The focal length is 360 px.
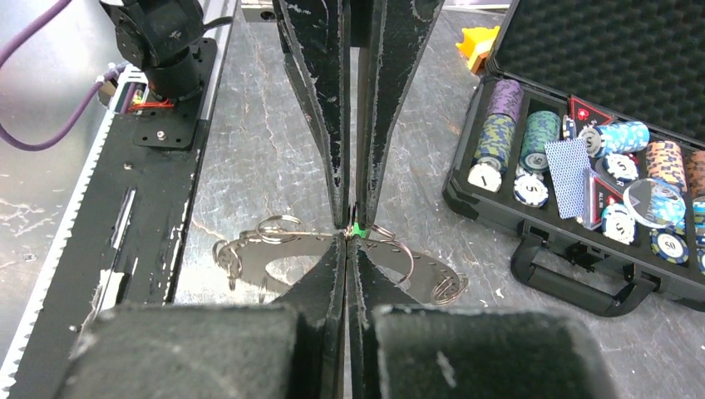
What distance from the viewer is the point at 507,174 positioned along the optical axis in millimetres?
412

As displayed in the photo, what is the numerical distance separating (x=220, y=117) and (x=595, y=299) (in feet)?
1.63

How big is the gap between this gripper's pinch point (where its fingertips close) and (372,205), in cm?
2.6

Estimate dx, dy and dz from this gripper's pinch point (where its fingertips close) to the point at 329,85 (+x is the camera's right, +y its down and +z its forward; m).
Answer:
(-0.005, -0.051, -0.043)

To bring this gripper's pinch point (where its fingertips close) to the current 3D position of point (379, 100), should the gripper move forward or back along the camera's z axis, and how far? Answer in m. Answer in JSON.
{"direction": "back", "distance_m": 0.040}

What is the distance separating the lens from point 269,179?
1.441 feet

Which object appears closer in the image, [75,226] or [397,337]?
[397,337]

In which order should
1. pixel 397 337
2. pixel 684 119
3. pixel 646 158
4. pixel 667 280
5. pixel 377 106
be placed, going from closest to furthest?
pixel 397 337 < pixel 377 106 < pixel 667 280 < pixel 646 158 < pixel 684 119

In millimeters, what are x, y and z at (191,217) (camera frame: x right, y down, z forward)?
(-181, 19, 407)

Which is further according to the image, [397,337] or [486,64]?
[486,64]

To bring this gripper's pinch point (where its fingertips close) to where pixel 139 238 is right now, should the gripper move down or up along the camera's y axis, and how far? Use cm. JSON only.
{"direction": "down", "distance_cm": 2.5}

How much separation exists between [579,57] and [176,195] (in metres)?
0.56

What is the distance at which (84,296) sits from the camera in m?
0.35

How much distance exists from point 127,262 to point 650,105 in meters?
0.68

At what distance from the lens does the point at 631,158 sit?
17.12 inches

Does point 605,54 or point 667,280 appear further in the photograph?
point 605,54

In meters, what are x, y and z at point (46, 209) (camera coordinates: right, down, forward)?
(-0.334, 0.010, 0.390)

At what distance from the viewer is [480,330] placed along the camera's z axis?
0.03m

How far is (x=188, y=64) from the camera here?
1.435 feet

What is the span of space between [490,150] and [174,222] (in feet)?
1.20

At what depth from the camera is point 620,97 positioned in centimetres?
48.6

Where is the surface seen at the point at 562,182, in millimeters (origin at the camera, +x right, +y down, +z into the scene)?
(238, -21, 402)

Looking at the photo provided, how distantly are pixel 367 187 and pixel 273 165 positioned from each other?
1.121ft

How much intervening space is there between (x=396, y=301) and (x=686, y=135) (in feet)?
1.95

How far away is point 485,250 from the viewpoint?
1.389 ft

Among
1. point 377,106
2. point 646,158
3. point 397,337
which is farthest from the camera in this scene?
point 646,158

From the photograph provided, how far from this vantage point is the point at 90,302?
1.151 ft
